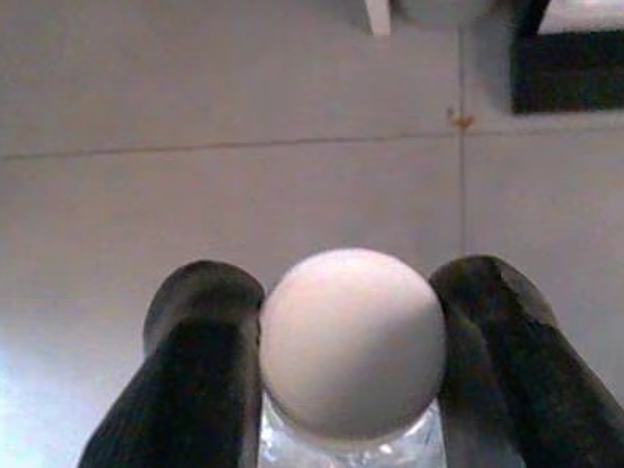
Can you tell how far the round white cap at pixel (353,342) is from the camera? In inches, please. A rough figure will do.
about 3 inches
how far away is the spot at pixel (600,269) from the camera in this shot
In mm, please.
about 623 millimeters
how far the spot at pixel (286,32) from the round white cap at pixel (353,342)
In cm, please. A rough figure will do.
about 63 centimeters
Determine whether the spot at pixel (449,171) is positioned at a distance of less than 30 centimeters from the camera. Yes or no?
no
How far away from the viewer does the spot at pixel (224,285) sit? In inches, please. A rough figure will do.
about 3 inches
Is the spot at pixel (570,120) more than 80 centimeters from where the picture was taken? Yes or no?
no
